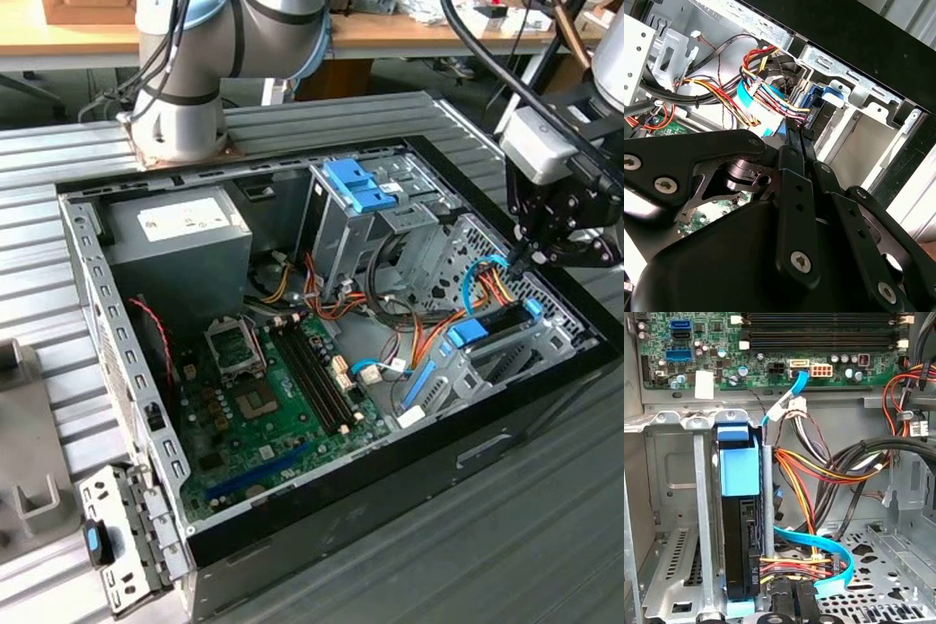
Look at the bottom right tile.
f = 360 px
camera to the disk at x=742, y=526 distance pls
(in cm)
20.7
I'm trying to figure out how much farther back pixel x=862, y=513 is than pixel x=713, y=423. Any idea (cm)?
19.5
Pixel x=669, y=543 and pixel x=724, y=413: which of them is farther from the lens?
pixel x=669, y=543
